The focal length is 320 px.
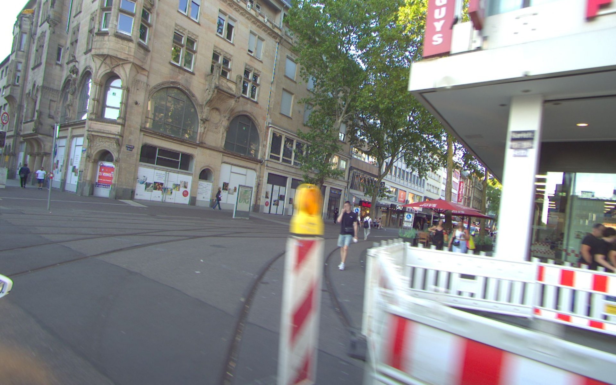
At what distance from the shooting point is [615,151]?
804 centimetres

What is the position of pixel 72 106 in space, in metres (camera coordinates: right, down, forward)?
(-18.66, -7.15, 24.91)

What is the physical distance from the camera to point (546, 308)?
6.99 meters

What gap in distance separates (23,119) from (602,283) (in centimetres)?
4184

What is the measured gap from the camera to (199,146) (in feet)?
86.3

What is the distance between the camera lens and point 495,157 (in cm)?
1120

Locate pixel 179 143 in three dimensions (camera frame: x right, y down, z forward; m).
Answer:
(-10.38, -4.38, 25.22)

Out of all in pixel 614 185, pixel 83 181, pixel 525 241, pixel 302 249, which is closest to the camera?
pixel 525 241

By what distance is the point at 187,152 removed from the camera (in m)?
25.9

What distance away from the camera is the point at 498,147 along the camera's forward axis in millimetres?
9880

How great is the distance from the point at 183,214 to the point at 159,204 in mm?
4225

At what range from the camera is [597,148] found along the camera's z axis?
8.25 metres

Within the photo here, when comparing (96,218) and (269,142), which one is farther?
(269,142)

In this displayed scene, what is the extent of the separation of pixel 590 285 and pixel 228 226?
16.2 m

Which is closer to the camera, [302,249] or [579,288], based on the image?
[579,288]

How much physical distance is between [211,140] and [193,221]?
1065cm

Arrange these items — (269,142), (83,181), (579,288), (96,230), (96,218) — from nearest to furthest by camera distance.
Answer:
1. (579,288)
2. (96,230)
3. (96,218)
4. (83,181)
5. (269,142)

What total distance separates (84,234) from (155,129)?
1660cm

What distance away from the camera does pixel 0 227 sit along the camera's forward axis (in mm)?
8651

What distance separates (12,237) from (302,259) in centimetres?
730

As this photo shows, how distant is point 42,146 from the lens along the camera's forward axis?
89.1 feet

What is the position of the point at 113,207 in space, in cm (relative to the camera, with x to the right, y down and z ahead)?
(-1200, 37, 1937)
